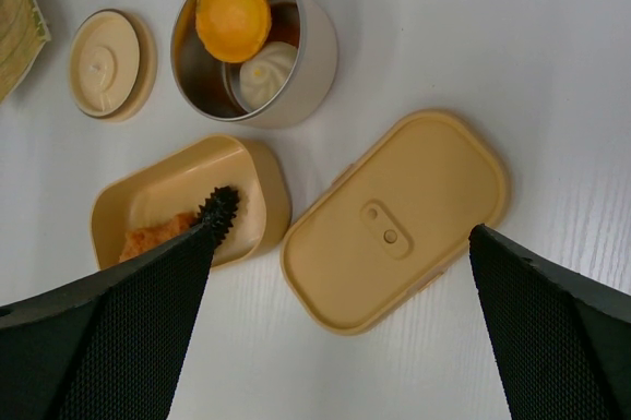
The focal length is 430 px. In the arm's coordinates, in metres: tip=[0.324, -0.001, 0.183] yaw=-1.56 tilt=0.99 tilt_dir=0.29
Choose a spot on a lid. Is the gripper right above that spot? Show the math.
Lid: at (394, 222)
Where the gripper would land: (430, 217)
Offset right in the image ≈ -0.026 m
Offset up in the image ≈ -0.004 m
Image right, in the arm's axes = (cos(yaw), sin(yaw)) = (cos(-1.56), sin(-1.56)) = (0.011, -1.000)
Image up, in the arm's axes = (-sin(yaw), cos(yaw)) = (1.000, 0.011)
Move = offset right · image right + offset up · image up = -0.026 · (0.011, -1.000) + (-0.004) · (1.000, 0.011) = (-0.004, 0.026) m
Goal = tip + move = (0.324, -0.001) + (-0.004, 0.026) = (0.320, 0.025) m
Length of the move = √((-0.004)² + 0.026²) = 0.026 m
Lined up (within 0.02 m)? 0.026 ≥ 0.02, so no
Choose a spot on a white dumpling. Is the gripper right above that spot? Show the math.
White dumpling: at (265, 72)
Where the gripper would land: (430, 217)
Offset right in the image ≈ -0.113 m
Offset up in the image ≈ 0.105 m
Image right, in the arm's axes = (cos(yaw), sin(yaw)) = (cos(-1.56), sin(-1.56)) = (0.011, -1.000)
Image up, in the arm's axes = (-sin(yaw), cos(yaw)) = (1.000, 0.011)
Move = offset right · image right + offset up · image up = -0.113 · (0.011, -1.000) + 0.105 · (1.000, 0.011) = (0.104, 0.114) m
Goal = tip + move = (0.324, -0.001) + (0.104, 0.114) = (0.428, 0.113) m
Length of the move = √(0.104² + 0.114²) = 0.154 m
Lined up (within 0.02 m)? 0.154 ≥ 0.02, so no
